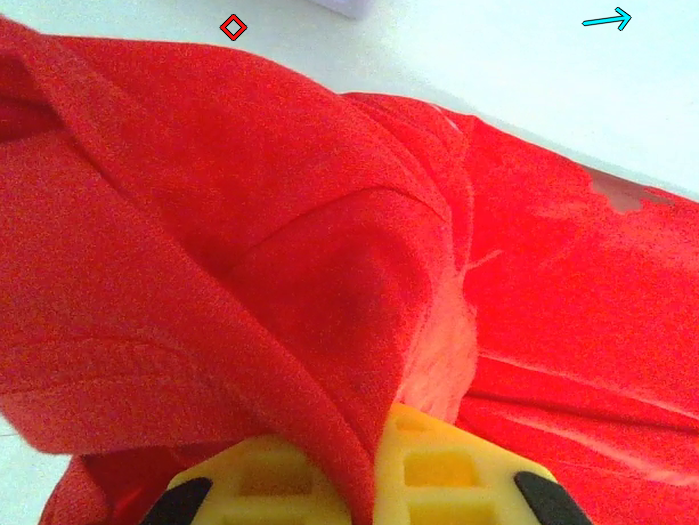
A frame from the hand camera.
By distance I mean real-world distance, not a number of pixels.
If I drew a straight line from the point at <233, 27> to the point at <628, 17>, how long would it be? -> Around 21.2 cm, point to point.
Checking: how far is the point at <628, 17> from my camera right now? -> 23.7 cm.
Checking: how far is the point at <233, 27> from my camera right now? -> 23.1 cm.
